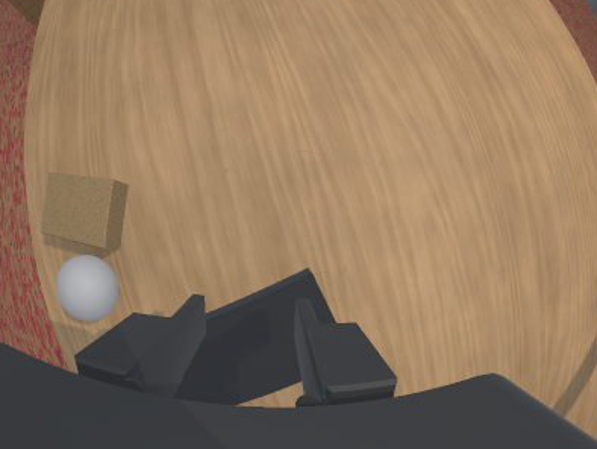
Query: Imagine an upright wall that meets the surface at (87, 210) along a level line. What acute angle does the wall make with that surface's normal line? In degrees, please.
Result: 0°
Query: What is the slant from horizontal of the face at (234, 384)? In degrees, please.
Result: 0°
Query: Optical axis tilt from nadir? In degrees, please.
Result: 4°
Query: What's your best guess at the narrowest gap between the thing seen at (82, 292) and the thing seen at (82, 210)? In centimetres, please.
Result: 0.6 cm
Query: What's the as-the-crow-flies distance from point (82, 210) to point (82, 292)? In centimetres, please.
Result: 5.4 cm
